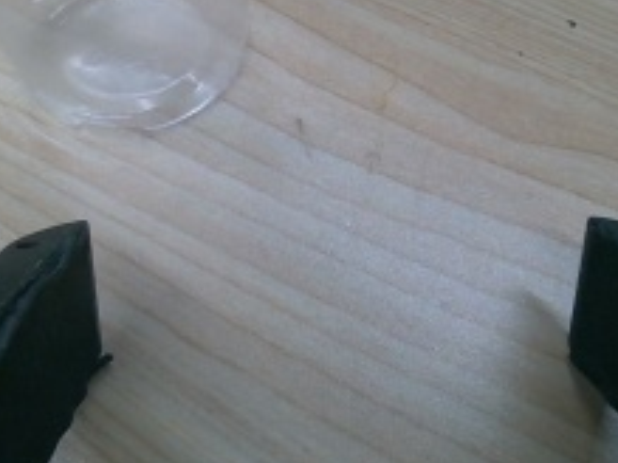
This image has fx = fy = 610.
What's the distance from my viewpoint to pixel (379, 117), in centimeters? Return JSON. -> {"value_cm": 12.5}
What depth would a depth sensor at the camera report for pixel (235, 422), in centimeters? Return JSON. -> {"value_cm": 9.7}
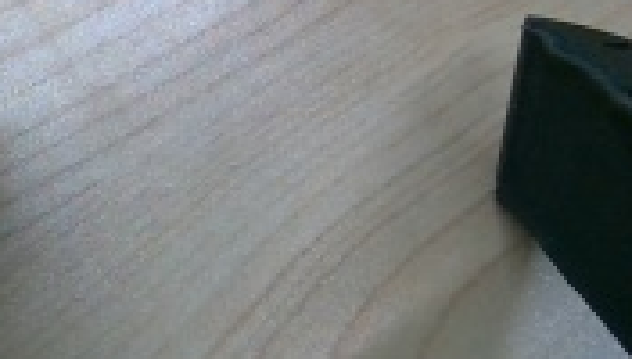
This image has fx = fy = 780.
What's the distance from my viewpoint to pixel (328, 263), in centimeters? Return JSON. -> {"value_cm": 10.1}
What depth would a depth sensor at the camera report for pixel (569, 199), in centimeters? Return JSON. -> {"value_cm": 8.9}
